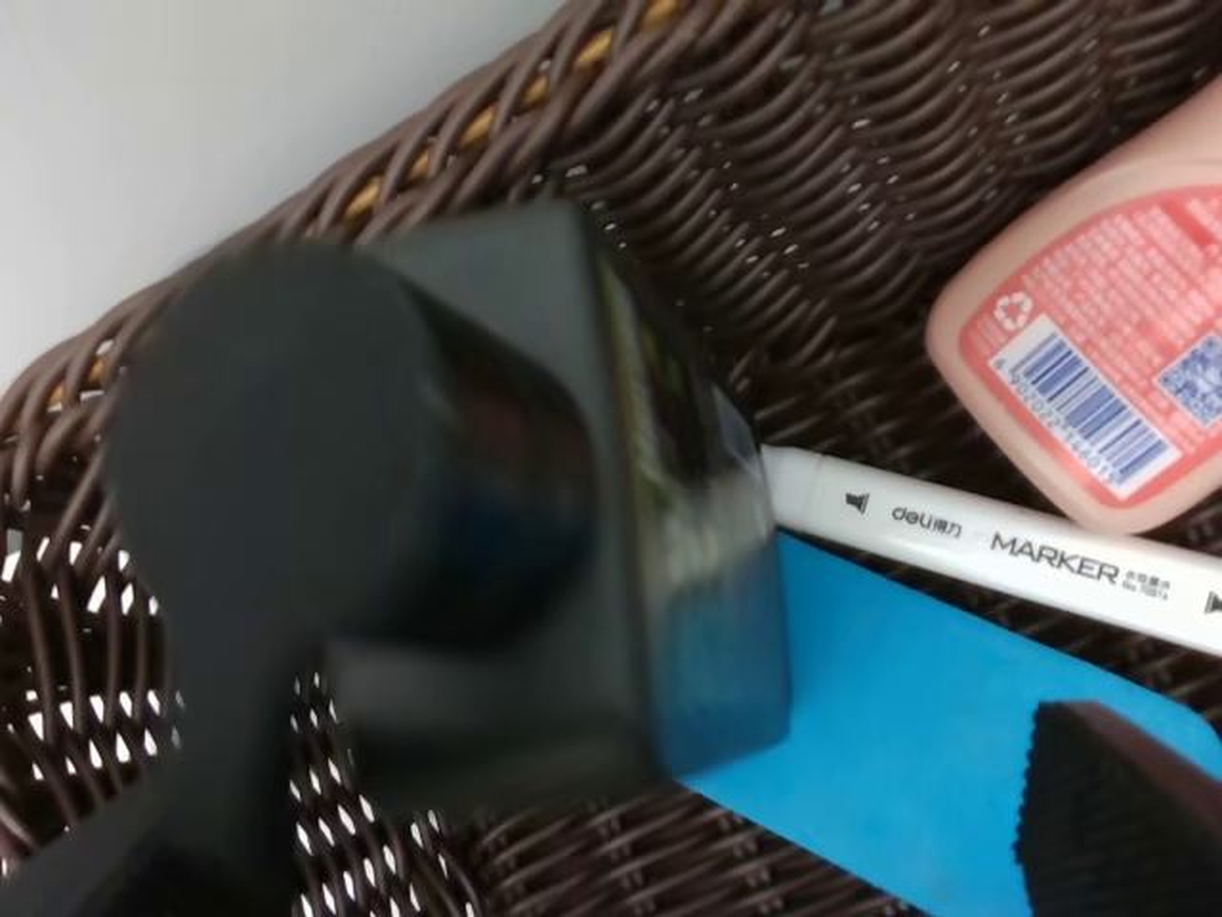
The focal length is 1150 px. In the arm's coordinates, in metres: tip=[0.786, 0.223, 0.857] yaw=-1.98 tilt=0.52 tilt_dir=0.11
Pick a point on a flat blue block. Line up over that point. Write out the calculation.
Flat blue block: at (917, 734)
Spot straight below the gripper: (652, 749)
Error right in the picture ≈ 0.025 m
Error up in the picture ≈ -0.013 m
Picture right, in the arm's axes = (cos(yaw), sin(yaw)) = (cos(-1.98), sin(-1.98)) = (-0.398, -0.917)
Picture up, in the arm's axes = (-sin(yaw), cos(yaw)) = (0.917, -0.398)
Move = error right · picture right + error up · picture up = 0.025 · (-0.398, -0.917) + (-0.013) · (0.917, -0.398) = (-0.022, -0.018) m
New position = tip + move = (0.786, 0.223) + (-0.022, -0.018) = (0.764, 0.205) m
Distance to move = √((-0.022)² + (-0.018)²) = 0.028 m
Lined up to begin with (within 0.02 m)? 0.028 ≥ 0.02, so no
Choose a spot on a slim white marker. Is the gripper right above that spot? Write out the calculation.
Slim white marker: at (993, 551)
Spot straight below the gripper: (652, 749)
Error right in the picture ≈ 0.039 m
Error up in the picture ≈ 0.019 m
Picture right, in the arm's axes = (cos(yaw), sin(yaw)) = (cos(-1.98), sin(-1.98)) = (-0.398, -0.917)
Picture up, in the arm's axes = (-sin(yaw), cos(yaw)) = (0.917, -0.398)
Move = error right · picture right + error up · picture up = 0.039 · (-0.398, -0.917) + 0.019 · (0.917, -0.398) = (0.002, -0.043) m
New position = tip + move = (0.786, 0.223) + (0.002, -0.043) = (0.788, 0.180) m
Distance to move = √(0.002² + (-0.043)²) = 0.043 m
Lined up (within 0.02 m)? 0.043 ≥ 0.02, so no
